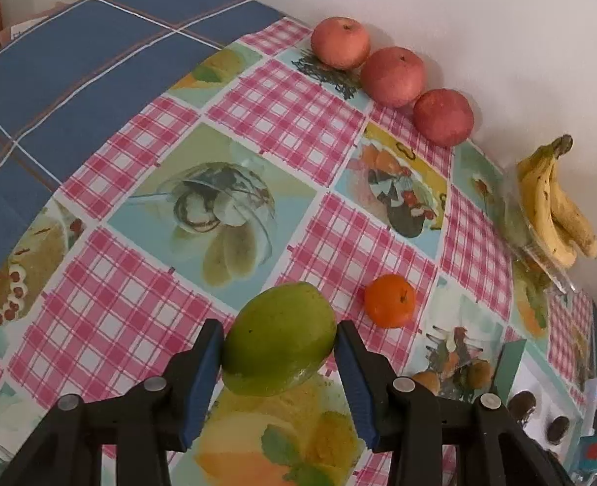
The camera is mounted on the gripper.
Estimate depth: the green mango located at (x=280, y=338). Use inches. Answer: 4.0 in.
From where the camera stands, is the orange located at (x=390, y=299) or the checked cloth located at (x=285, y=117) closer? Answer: The orange.
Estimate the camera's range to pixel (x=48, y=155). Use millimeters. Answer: 169 mm.
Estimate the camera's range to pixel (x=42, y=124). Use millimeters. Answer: 174 mm.
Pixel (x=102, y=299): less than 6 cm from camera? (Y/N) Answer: N.
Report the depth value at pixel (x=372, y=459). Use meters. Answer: 0.175 m.
